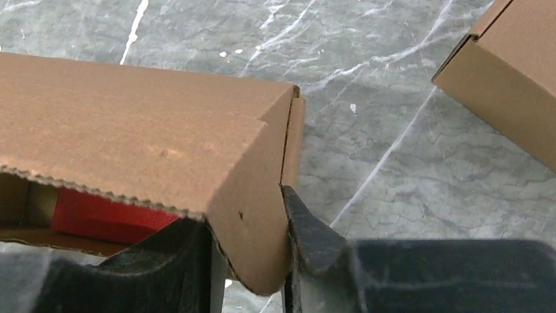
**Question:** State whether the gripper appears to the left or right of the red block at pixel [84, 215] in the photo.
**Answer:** Right

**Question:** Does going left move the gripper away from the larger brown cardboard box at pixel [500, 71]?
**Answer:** Yes

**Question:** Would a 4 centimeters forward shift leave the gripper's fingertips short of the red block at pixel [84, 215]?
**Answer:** No

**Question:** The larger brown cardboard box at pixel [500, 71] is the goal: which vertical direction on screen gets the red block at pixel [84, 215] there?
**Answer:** Up

